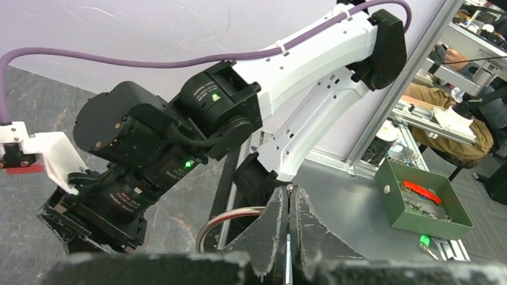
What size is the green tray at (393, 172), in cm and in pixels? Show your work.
True size ≈ 23.1 cm
Opposite edges: (379, 190), (468, 216)
Apparent size = √((468 − 379)² + (216 − 190)²) = 93 px
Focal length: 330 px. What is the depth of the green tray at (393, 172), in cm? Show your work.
Depth = focal length × true size / apparent size = 330 × 23.1 / 93 = 82.0 cm
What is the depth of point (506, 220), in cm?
273.3
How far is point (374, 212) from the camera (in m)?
0.789
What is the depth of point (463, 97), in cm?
134.8
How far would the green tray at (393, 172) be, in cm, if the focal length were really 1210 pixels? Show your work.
Depth = focal length × true size / apparent size = 1210 × 23.1 / 93 = 300.5 cm
